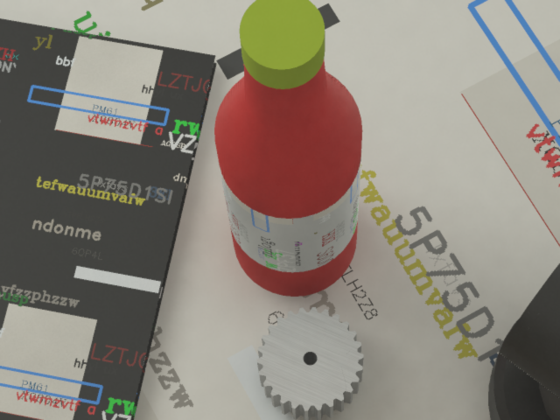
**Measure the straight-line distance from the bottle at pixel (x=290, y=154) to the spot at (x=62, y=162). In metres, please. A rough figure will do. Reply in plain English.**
My estimate is 0.20 metres.

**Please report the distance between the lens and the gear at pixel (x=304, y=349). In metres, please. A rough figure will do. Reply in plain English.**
0.74 metres, roughly.

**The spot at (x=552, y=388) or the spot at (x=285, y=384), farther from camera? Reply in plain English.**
The spot at (x=285, y=384) is more distant.

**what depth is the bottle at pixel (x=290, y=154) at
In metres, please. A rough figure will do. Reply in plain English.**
Its depth is about 0.63 metres.

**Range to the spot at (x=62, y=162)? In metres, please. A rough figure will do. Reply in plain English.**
That's 0.79 metres.

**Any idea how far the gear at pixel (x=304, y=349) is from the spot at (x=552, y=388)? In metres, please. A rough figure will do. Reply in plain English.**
About 0.14 metres, straight-line.

